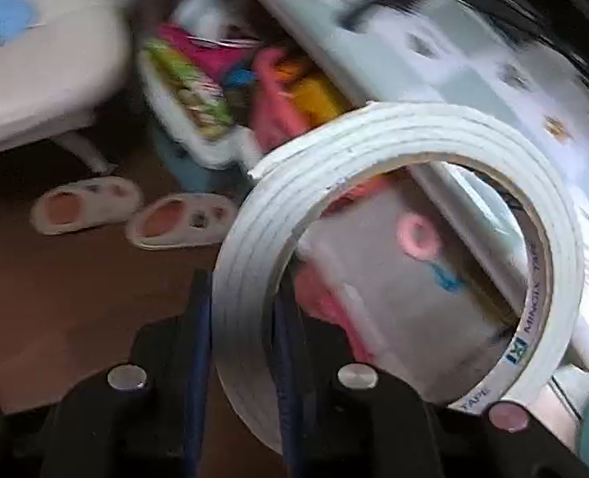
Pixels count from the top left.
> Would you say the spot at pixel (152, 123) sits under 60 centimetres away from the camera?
no
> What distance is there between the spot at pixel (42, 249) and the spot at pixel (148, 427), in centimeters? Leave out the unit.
108.9
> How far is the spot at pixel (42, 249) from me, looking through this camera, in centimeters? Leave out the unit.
101.7
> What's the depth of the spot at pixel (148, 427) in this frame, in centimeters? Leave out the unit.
7.5
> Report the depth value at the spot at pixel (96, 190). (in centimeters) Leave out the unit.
105.9
